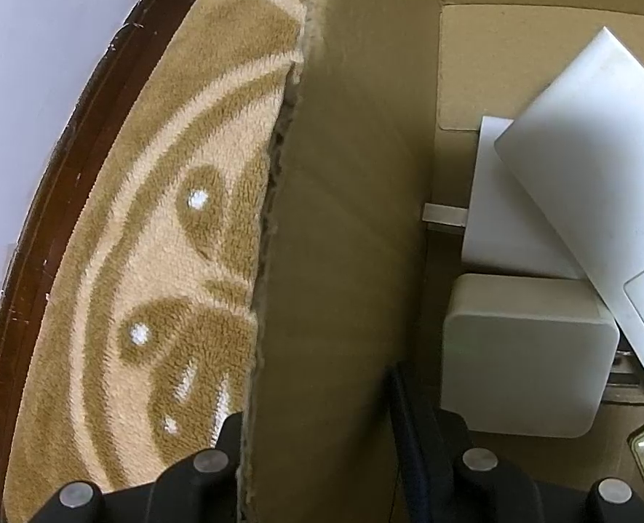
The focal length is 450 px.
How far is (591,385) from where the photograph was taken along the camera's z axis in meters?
0.106

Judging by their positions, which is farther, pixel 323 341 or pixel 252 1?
pixel 252 1

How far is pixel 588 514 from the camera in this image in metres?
0.061

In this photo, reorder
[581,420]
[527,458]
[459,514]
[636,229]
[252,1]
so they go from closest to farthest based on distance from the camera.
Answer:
[459,514]
[636,229]
[581,420]
[527,458]
[252,1]

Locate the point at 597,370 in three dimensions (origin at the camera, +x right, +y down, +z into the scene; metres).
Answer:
(0.076, 0.030, 0.104)

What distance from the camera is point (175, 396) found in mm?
206

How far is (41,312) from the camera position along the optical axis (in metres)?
0.930

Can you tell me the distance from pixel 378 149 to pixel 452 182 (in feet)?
0.225

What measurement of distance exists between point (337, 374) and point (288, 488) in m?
0.026

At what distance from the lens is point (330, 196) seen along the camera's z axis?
0.265 feet

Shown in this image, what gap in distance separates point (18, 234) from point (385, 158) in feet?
3.367

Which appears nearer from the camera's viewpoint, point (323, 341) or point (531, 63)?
point (323, 341)

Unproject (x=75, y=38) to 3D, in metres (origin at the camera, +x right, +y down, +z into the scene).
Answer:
(-0.554, -0.490, 0.796)

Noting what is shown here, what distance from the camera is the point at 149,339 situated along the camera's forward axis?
218mm

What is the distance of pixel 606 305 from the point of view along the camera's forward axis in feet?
0.344

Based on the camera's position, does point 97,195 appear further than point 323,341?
Yes

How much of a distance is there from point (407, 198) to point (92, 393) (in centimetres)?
20.6

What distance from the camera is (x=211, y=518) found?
0.222ft

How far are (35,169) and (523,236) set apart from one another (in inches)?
40.42

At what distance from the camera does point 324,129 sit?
0.076m

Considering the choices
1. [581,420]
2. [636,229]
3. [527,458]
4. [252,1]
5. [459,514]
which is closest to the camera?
[459,514]

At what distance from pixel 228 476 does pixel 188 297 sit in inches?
5.84

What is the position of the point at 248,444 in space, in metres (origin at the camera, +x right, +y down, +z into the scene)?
(-0.011, 0.028, 0.063)
